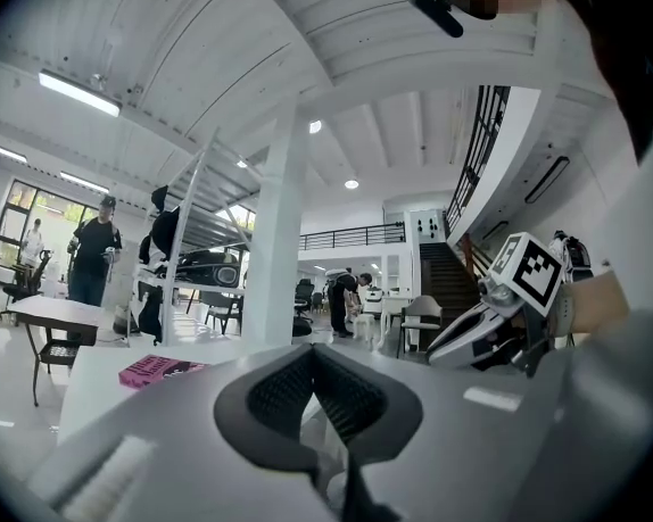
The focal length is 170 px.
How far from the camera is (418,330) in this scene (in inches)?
88.12

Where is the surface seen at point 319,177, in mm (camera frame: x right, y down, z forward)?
(-318, -3912, 7597)

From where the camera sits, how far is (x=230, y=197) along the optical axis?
4.717 ft

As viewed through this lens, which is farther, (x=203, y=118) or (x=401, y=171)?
(x=401, y=171)

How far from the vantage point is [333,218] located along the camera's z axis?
24.916ft

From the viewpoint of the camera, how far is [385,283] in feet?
22.103

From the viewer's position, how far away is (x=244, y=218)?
229.80 inches

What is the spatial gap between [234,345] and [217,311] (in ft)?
4.013

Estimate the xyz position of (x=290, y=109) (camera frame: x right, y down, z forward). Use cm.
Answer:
(-30.6, -138.3, 124.1)

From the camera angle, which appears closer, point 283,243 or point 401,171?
point 283,243

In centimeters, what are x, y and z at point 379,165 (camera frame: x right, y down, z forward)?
(240.1, -426.5, 698.4)

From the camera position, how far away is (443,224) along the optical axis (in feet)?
21.705

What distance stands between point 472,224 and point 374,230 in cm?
396.3

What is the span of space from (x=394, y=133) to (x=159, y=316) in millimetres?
7501

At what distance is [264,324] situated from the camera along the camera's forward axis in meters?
0.871

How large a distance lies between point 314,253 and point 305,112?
6.510 metres

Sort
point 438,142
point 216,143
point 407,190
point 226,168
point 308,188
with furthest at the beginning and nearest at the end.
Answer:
point 308,188 > point 407,190 > point 438,142 > point 226,168 > point 216,143

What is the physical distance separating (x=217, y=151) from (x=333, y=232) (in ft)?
21.901

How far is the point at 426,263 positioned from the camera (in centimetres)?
236.4

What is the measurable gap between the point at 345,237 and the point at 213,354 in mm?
7164

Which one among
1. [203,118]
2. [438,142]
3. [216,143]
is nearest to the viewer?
[216,143]

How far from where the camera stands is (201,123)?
144.5cm

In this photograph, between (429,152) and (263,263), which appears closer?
(263,263)
